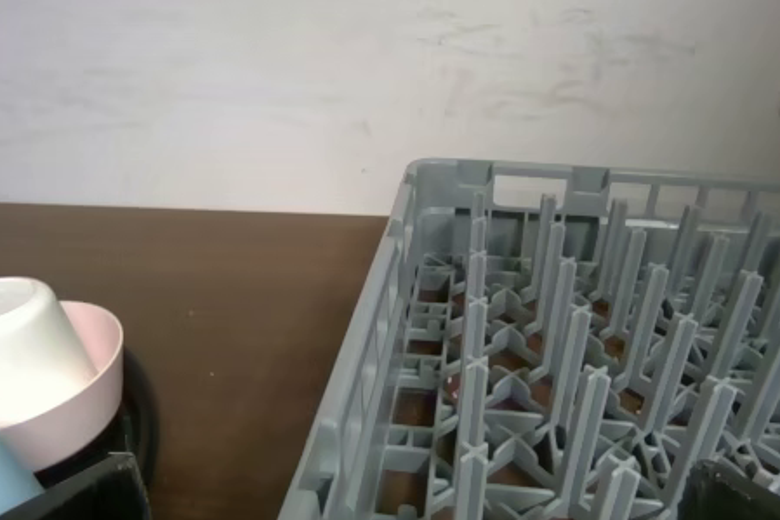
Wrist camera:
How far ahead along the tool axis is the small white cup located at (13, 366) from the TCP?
0.177 meters
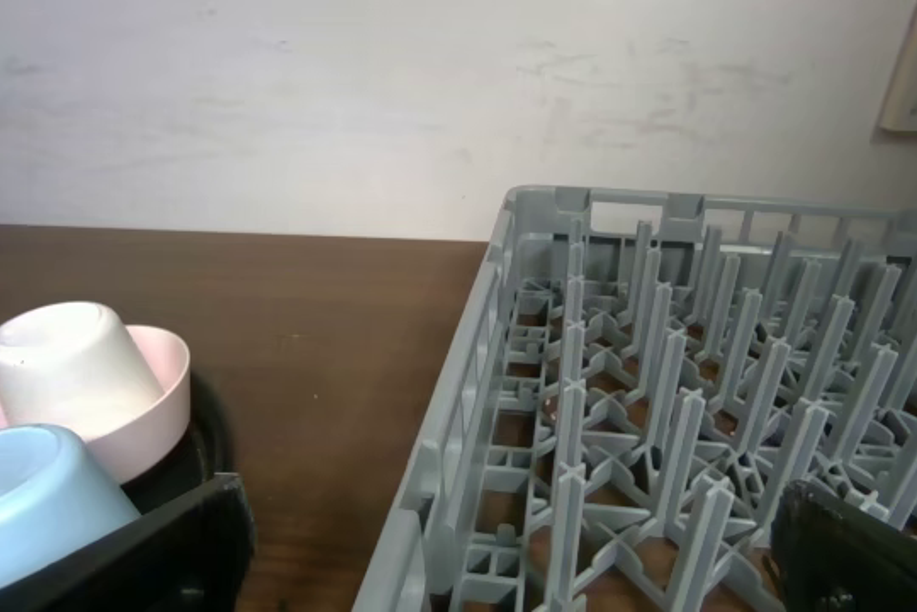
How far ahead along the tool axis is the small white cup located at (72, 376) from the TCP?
0.164 meters
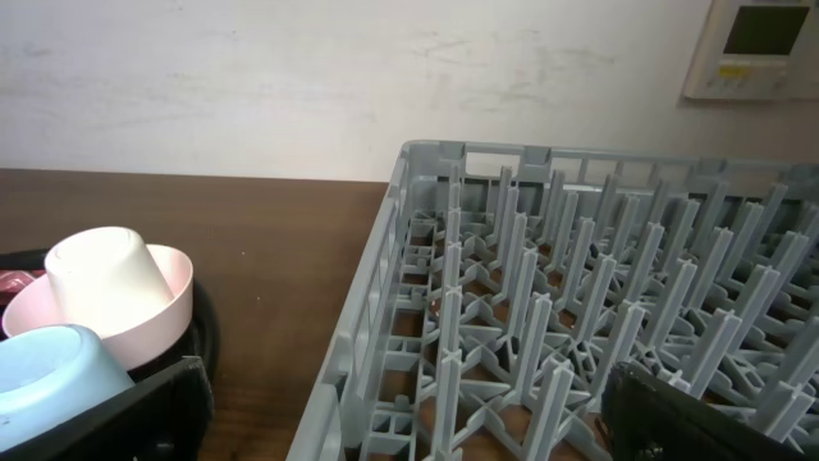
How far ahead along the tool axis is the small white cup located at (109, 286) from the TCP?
0.177 meters
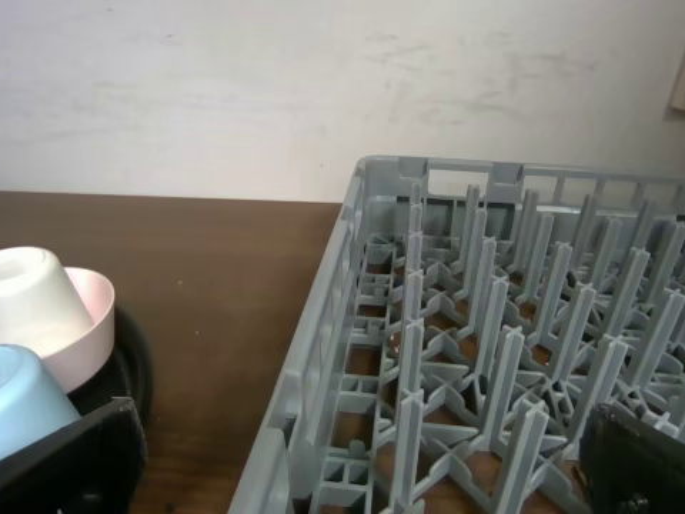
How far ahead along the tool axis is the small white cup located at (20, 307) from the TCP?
0.175 meters
